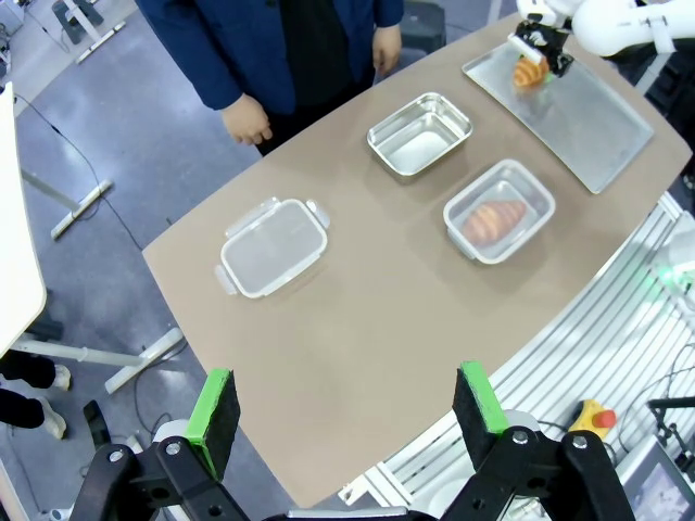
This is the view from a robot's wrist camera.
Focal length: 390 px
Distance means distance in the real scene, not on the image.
[INFO] straight-line distance the point at (545, 265) to the point at (158, 173): 1.9 metres
[INFO] the point at (599, 126) depth estimate: 0.7 metres
[INFO] viewer distance to the point at (61, 84): 2.3 metres
[INFO] the point at (545, 265) depth from viewpoint: 0.7 metres
[INFO] depth reading for the point at (158, 173): 1.9 metres
[INFO] the point at (98, 267) vs the point at (76, 27) farther: The point at (76, 27)
[INFO] line length the point at (98, 267) to the point at (61, 84): 1.8 metres
[INFO] viewer distance to the point at (250, 160): 1.8 metres
